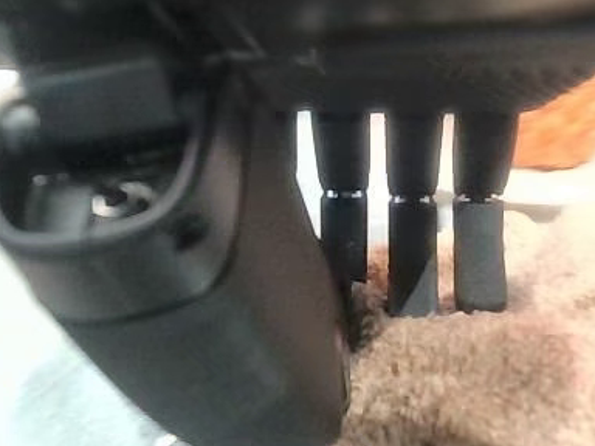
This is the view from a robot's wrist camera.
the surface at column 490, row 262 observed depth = 10 centimetres
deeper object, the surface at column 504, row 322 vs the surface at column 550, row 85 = the surface at column 504, row 322
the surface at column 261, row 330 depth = 7 centimetres
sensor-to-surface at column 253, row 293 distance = 6 centimetres
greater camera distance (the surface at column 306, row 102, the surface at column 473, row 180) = the surface at column 473, row 180
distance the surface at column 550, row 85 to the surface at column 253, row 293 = 5 centimetres
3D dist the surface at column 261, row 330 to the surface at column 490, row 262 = 6 centimetres
